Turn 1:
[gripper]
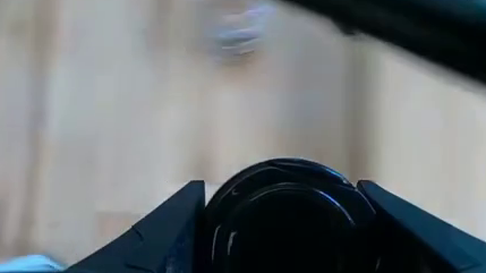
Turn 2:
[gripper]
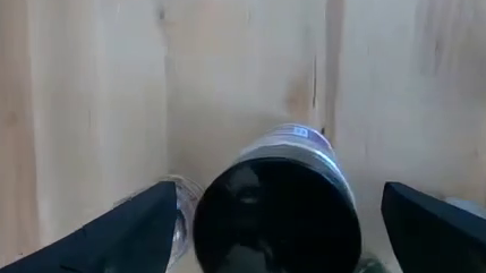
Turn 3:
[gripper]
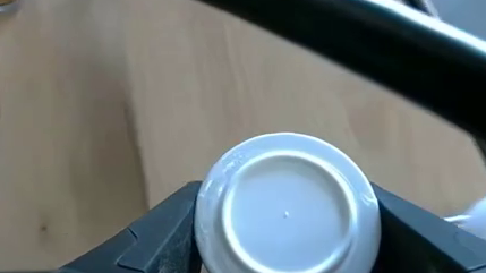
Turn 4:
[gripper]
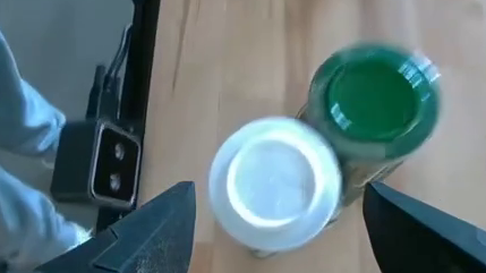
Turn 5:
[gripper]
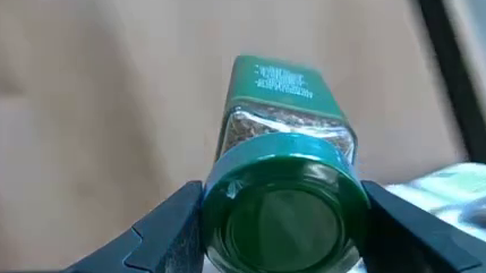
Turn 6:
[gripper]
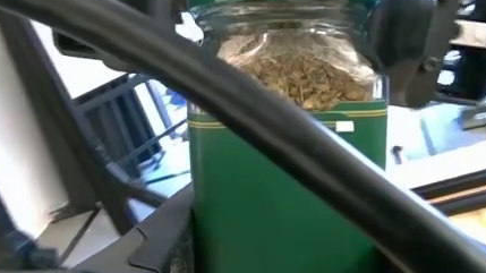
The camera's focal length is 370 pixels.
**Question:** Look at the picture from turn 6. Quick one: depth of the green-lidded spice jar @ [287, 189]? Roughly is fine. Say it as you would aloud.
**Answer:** Seven centimetres

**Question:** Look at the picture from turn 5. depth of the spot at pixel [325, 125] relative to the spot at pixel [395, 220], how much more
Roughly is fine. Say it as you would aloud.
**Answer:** Three centimetres

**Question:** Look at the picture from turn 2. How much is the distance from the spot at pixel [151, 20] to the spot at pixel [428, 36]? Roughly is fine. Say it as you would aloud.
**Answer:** Fifteen centimetres

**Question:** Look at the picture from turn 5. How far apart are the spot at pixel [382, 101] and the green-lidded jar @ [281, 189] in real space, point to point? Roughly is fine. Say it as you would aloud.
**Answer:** Nineteen centimetres

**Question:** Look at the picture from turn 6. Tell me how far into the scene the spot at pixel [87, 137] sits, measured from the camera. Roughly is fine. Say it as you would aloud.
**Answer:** Fifty-eight centimetres

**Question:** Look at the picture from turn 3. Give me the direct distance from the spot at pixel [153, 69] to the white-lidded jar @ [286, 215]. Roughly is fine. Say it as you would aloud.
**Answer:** Eighteen centimetres

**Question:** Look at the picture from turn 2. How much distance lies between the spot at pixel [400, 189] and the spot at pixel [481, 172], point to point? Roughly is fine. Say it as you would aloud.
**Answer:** Twelve centimetres

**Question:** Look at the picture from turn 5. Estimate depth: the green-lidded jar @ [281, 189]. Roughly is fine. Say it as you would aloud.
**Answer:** Eight centimetres

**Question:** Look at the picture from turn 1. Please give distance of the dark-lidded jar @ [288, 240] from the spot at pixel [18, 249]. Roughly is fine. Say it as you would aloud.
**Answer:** Twenty-six centimetres

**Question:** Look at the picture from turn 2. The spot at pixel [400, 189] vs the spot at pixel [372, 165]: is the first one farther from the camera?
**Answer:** No

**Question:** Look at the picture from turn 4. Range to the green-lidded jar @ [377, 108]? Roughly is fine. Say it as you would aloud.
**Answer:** Thirteen centimetres

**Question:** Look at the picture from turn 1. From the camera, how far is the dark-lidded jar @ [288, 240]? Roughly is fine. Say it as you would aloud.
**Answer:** Eight centimetres

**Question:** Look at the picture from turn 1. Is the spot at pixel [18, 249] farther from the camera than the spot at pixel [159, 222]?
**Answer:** Yes

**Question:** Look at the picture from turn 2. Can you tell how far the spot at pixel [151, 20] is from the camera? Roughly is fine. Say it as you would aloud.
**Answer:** Twenty-one centimetres

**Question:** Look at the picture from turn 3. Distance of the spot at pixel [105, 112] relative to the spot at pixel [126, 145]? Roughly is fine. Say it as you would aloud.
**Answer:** Three centimetres

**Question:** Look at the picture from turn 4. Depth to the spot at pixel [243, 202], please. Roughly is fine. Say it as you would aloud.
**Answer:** Twelve centimetres

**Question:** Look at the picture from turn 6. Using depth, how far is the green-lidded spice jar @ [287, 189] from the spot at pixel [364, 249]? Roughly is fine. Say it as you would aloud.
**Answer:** Two centimetres

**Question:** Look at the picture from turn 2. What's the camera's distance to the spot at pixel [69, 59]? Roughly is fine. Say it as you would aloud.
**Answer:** Twenty-two centimetres

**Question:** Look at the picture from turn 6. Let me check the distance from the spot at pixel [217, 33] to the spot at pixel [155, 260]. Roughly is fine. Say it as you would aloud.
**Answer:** Five centimetres

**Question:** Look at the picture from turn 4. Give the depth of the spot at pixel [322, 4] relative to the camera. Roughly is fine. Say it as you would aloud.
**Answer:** Twenty-six centimetres

